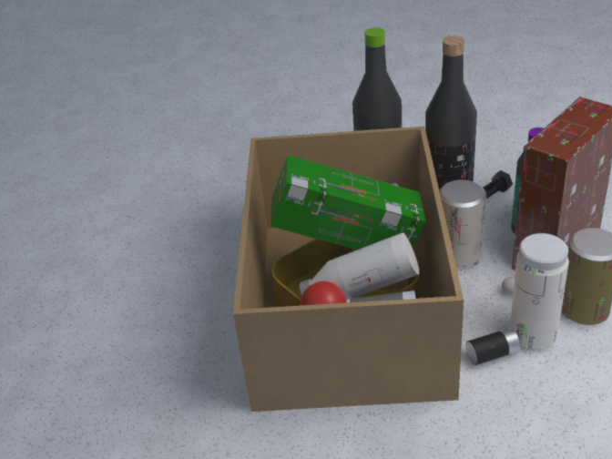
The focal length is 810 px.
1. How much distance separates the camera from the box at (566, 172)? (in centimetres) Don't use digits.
One hundred four centimetres.
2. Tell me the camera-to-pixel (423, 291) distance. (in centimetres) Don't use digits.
One hundred sixteen centimetres.
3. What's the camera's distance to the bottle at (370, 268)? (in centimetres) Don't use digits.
One hundred centimetres.
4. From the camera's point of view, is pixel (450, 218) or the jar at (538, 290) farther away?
Pixel (450, 218).
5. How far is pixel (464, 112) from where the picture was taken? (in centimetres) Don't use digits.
One hundred seventeen centimetres.
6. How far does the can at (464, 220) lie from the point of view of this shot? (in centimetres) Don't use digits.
One hundred fourteen centimetres.
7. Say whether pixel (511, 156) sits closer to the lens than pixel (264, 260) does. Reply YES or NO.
NO.
